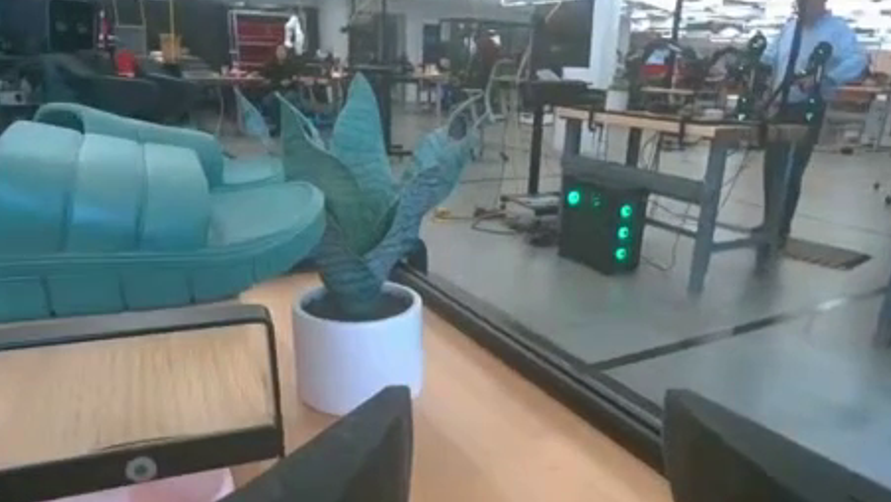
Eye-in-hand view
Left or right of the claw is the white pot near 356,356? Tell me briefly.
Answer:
I'd say left.
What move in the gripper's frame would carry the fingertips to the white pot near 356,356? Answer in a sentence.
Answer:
Move the gripper 9.8 centimeters to the left, 12.3 centimeters down and 31.5 centimeters forward.
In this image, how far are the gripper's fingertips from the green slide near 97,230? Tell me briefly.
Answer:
The gap is 20.8 centimeters.
